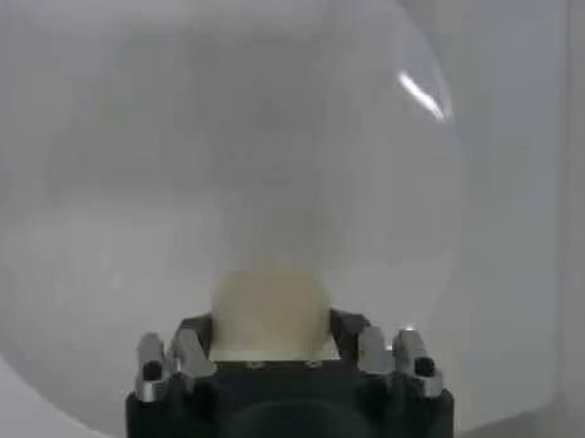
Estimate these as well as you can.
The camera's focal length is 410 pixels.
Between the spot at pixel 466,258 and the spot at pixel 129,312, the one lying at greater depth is the spot at pixel 466,258.
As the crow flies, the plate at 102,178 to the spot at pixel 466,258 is 27.3 cm.
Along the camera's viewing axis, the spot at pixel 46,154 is 21.0 cm out.
